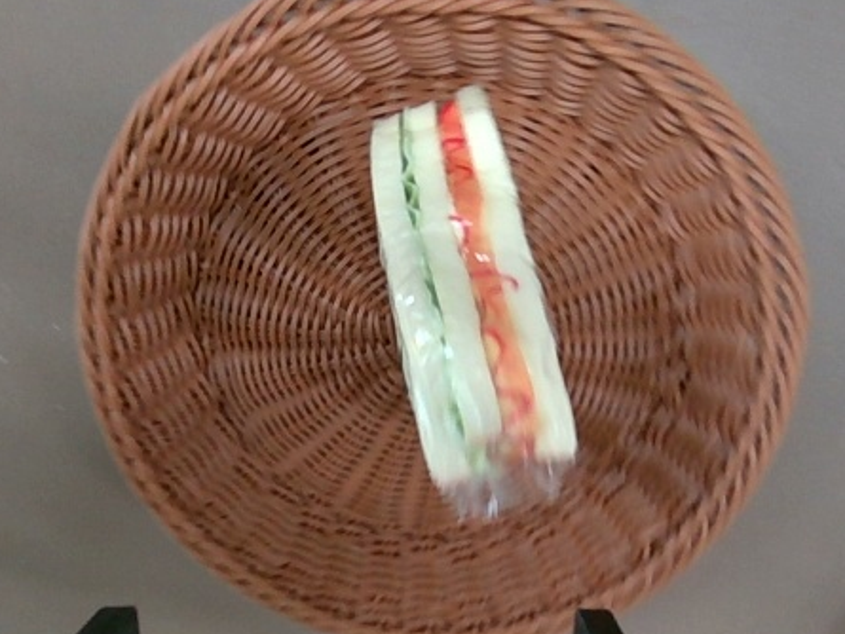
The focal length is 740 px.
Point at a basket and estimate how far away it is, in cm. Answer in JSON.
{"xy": [187, 395], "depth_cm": 34.5}
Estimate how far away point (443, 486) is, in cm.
23.2
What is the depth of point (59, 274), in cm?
35.1
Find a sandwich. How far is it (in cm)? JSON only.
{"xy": [469, 308], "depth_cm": 24.0}
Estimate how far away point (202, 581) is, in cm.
41.1
